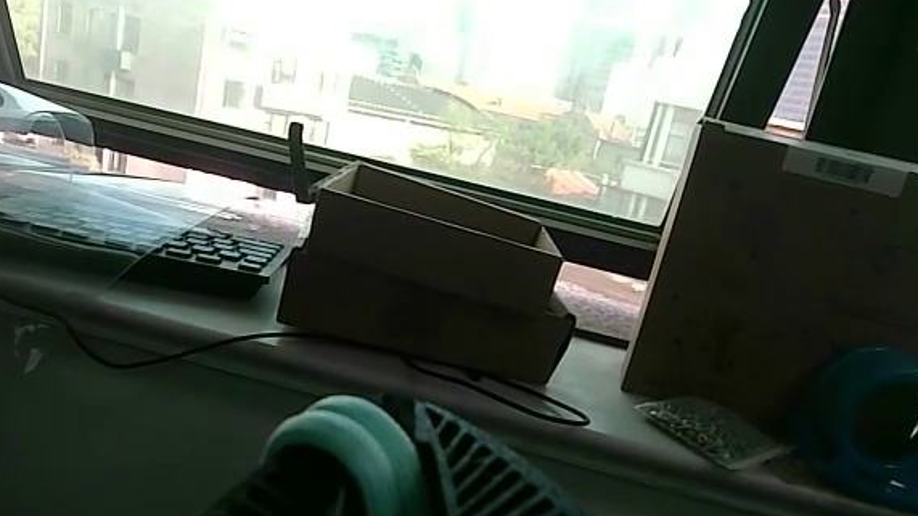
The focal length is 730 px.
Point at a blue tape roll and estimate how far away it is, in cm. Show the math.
Location: (881, 423)
Edges: (871, 348), (871, 500)
Apparent size = 500 - 348 = 152 px
Actual size ≈ 10.3 cm
Distance from the camera = focal length × actual size / apparent size = 730 × 10.3 / 152 = 49.5 cm
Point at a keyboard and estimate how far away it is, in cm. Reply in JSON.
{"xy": [184, 254], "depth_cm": 54.1}
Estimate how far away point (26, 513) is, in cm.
54.7
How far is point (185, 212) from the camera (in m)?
0.66
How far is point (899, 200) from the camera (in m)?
0.48
